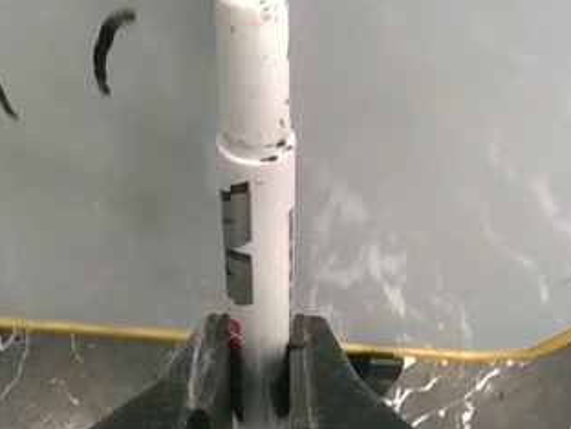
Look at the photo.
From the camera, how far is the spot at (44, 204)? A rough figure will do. around 0.17 metres
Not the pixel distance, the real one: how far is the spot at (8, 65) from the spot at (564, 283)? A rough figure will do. around 0.15 metres
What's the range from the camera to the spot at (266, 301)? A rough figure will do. around 0.12 metres
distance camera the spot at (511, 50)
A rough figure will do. around 0.11 metres
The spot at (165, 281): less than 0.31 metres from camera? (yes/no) yes
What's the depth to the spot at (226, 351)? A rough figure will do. around 0.12 metres
